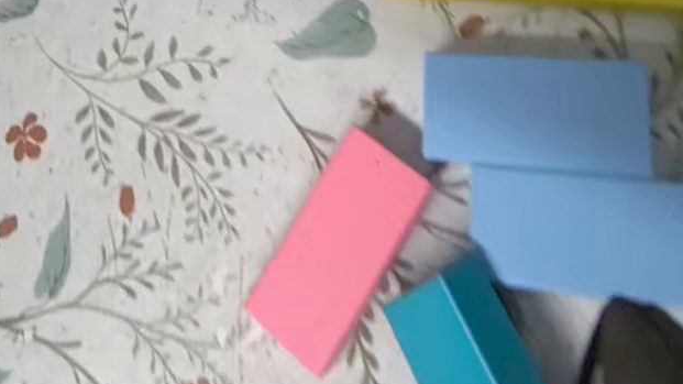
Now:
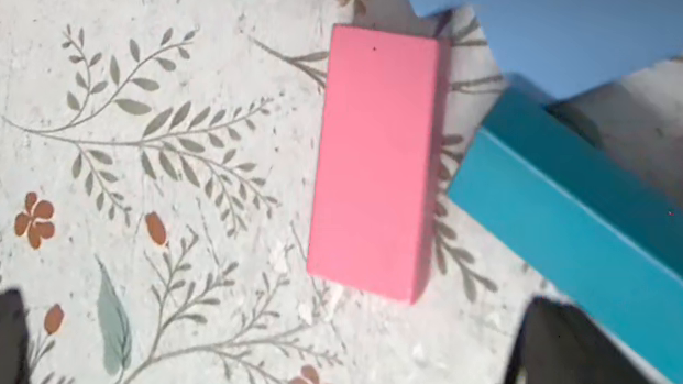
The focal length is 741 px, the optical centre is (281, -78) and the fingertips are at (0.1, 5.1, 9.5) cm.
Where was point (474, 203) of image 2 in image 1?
[403, 326]
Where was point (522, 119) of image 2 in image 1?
[472, 283]
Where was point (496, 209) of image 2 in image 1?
[419, 340]
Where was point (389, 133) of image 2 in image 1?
[358, 233]
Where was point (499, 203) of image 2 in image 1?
[424, 337]
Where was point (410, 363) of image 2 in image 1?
out of view
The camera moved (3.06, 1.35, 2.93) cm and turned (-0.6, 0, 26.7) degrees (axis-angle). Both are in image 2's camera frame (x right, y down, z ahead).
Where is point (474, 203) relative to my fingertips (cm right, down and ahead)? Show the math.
Match in image 1: (403, 326)
Lens distortion: small, but non-square pixels can throw off triangulation
Depth: about 17.1 cm
Right of the camera: about 4.5 cm
Down from the camera: about 6.1 cm
Offset = (right, down, depth) - fingertips = (4.5, 6.1, 17.1) - (0.1, 5.1, 9.5) = (4.4, 1.0, 7.6) cm
Between the fingers? no
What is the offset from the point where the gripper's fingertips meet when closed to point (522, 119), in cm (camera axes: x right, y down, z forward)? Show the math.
Match in image 1: (472, 283)
Lens distortion: small, but non-square pixels can throw off triangulation
Depth: about 16.5 cm
Right of the camera: about 5.4 cm
Down from the camera: about 4.1 cm
Offset = (right, down, depth) - fingertips = (5.4, 4.1, 16.5) - (0.1, 5.1, 9.5) = (5.3, -1.0, 7.0) cm
Between the fingers? no
